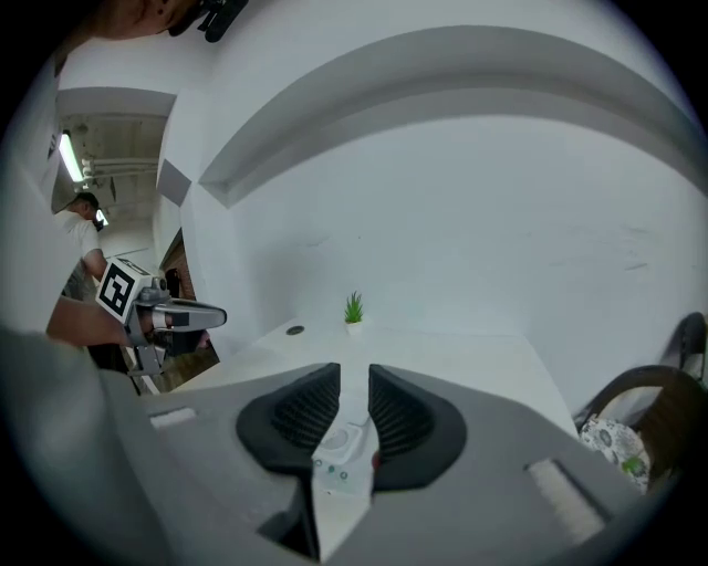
Please report the distance between the lens and the spot at (456, 212).
A: 0.343 m
B: 0.482 m
=> A: 0.343 m
distance from camera to the spot at (391, 371)?
A: 0.010 m
B: 0.046 m
C: 0.021 m
D: 0.097 m
=> D: 0.097 m
Could you estimate how far the spot at (502, 291) is from the camera?
A: 0.335 m
B: 0.652 m
=> A: 0.335 m
